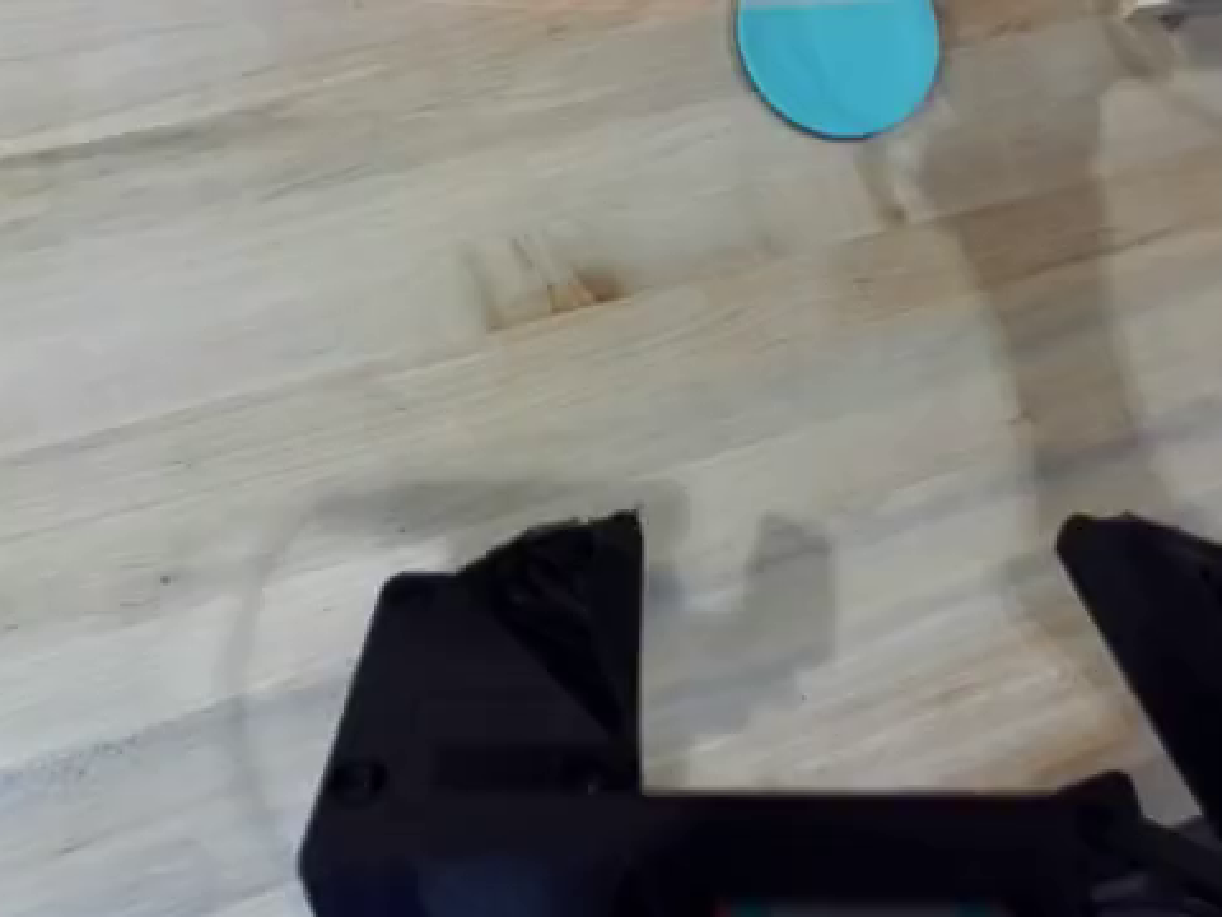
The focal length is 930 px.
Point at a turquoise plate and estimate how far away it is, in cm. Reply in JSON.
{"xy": [838, 59], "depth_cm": 50.7}
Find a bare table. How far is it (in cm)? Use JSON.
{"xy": [217, 332], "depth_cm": 44.9}
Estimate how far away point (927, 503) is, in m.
0.500
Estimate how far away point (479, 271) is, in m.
0.471
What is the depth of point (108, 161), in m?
0.447
